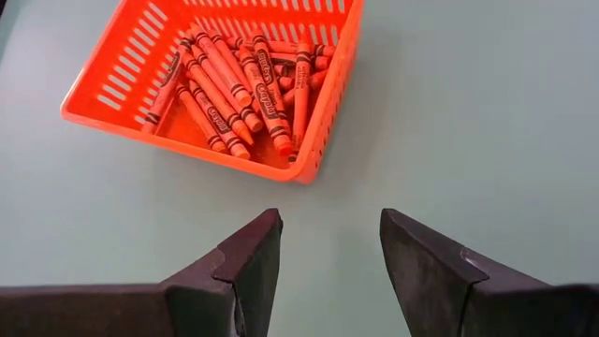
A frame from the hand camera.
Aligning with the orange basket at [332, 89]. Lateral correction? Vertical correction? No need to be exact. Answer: I'd say 3 mm to the right and 44 mm up.
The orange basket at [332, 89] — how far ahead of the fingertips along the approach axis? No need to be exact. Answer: 41 mm from the fingertips.
